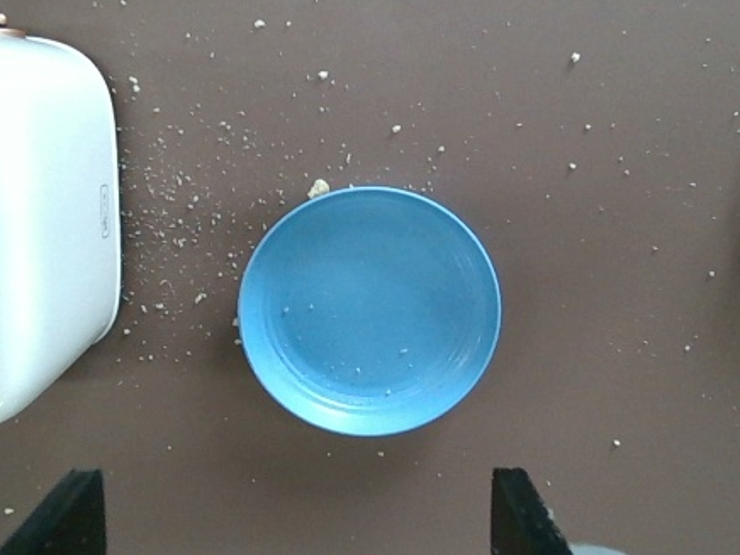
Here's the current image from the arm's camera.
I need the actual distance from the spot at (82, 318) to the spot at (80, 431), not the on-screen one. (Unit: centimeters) 16cm
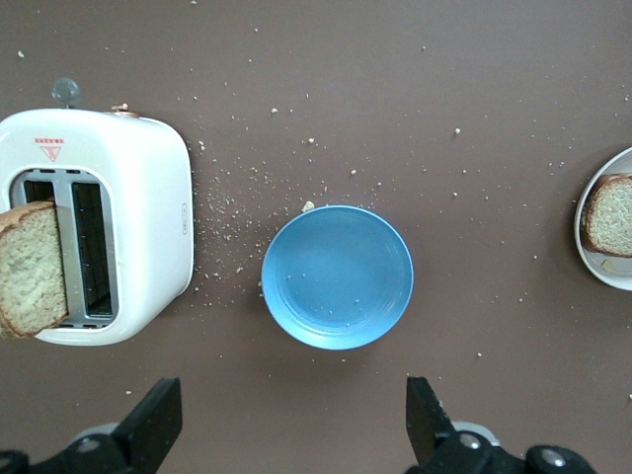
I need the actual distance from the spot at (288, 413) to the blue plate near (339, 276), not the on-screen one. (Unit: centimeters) 23cm
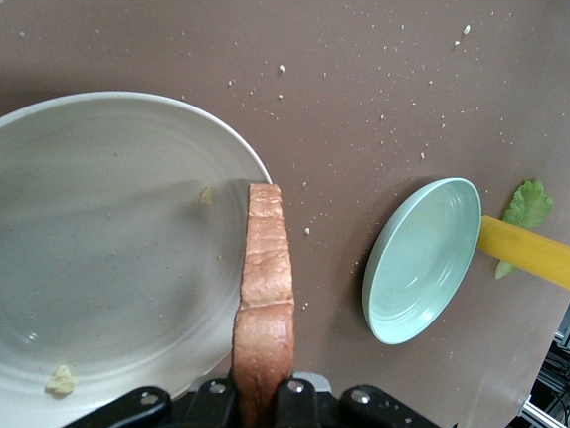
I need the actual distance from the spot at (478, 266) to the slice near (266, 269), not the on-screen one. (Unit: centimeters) 55cm
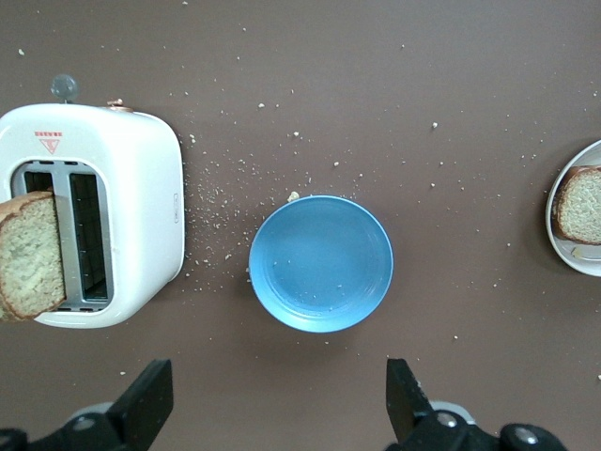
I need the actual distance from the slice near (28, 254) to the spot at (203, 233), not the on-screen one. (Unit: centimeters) 22cm
